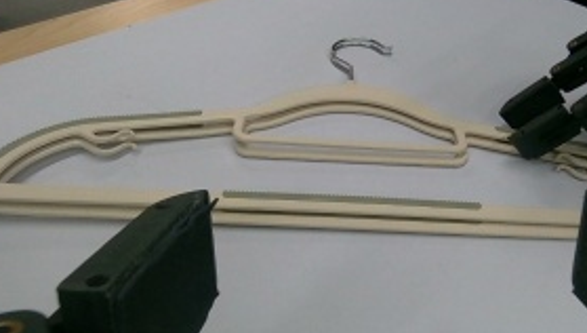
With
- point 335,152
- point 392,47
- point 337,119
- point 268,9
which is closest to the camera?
point 335,152

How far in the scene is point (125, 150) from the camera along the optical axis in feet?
1.007

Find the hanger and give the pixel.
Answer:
(354, 205)

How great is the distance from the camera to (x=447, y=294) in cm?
22.3

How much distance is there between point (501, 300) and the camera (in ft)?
0.720

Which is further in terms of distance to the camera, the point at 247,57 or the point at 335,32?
the point at 335,32

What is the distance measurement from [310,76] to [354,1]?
0.146m

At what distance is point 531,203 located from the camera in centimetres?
26.7

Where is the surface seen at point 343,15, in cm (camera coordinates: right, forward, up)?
(5.0, 44.3, 14.5)

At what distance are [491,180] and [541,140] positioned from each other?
4.2cm

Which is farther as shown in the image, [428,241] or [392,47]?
[392,47]

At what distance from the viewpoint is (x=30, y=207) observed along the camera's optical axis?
26.2 centimetres

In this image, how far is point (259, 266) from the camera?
0.786 ft

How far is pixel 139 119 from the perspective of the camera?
1.039 ft

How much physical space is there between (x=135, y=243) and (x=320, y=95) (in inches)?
10.67

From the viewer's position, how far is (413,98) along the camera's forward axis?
1.132 ft

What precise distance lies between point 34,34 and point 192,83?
19.6 cm

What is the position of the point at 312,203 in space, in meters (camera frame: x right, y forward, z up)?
(0.012, 0.268, -0.022)
